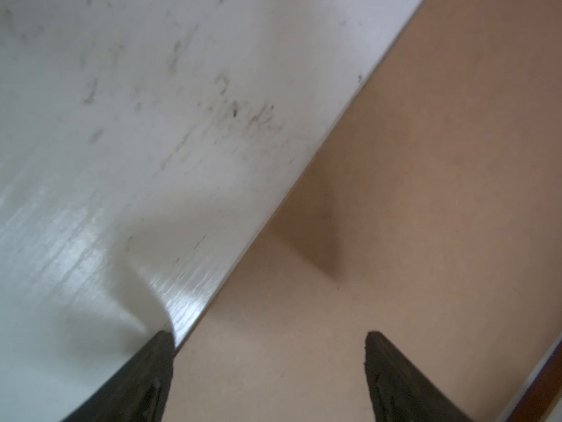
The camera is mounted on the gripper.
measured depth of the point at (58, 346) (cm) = 7.9
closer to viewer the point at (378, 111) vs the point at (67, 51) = point at (67, 51)
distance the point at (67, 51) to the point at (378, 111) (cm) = 10.9
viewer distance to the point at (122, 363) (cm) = 8.9
